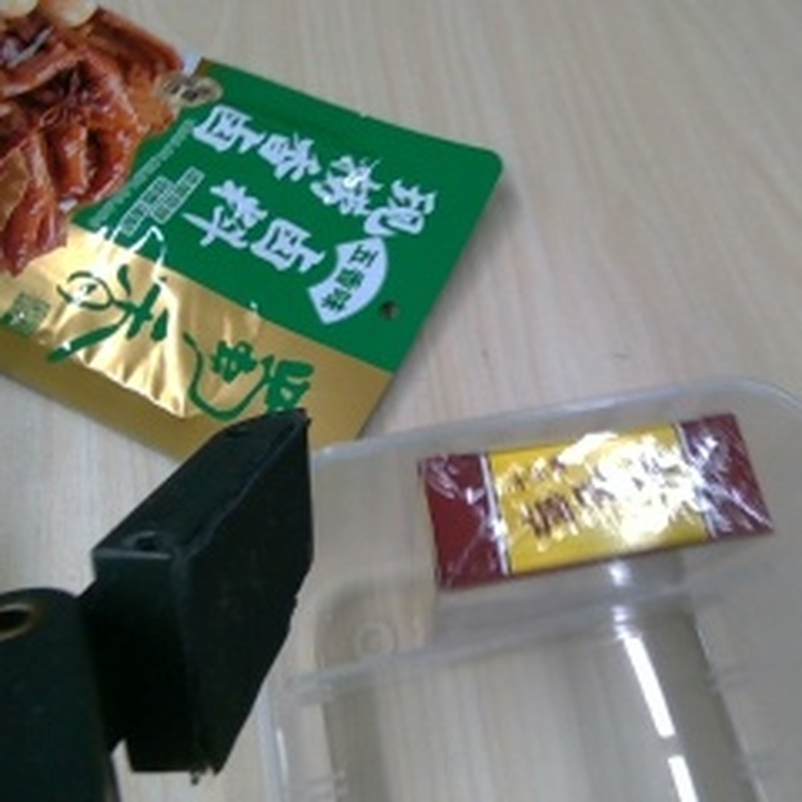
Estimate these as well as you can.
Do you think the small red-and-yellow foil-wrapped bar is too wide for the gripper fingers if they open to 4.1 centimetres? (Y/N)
N.
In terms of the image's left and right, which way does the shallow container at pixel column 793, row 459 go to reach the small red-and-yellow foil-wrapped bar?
Left.
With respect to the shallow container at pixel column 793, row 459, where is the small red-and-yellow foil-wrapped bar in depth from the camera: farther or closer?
Closer.
